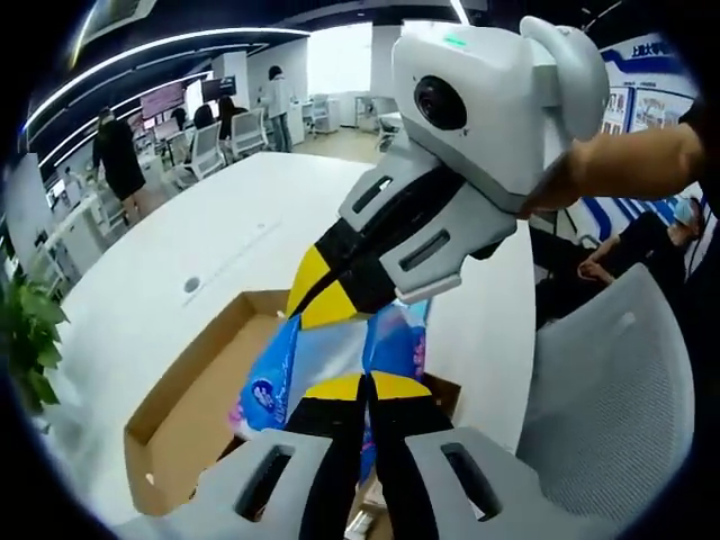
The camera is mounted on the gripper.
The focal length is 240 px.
Compute the depth of the blue-and-white soft pack at (338, 360) in camera coordinates.
(A) 19.7 cm
(B) 12.2 cm
(C) 31.8 cm
(D) 7.6 cm
-> B
From the viewpoint of this shot, is the surface at (289, 158) under 39 cm away?
(A) Yes
(B) No
-> B
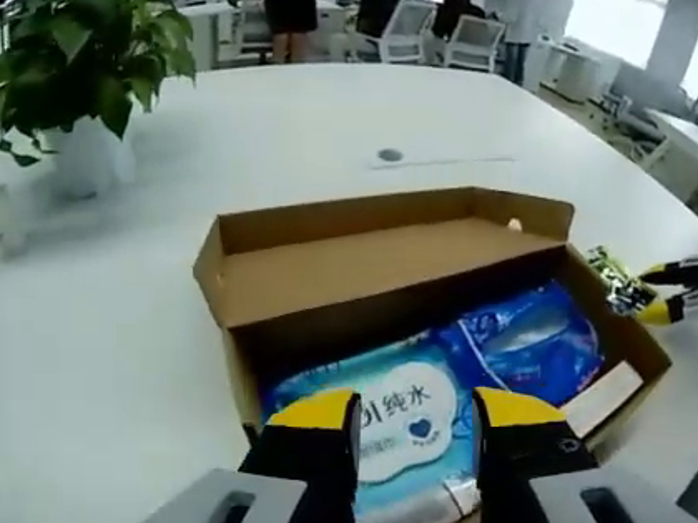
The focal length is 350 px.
Compute the depth of the blue pack at (449, 384) in camera coordinates.
(A) 12.3 cm
(B) 23.9 cm
-> B
From the viewpoint of this shot, is the surface at (318, 20) under 100 cm away?
(A) Yes
(B) No
-> B
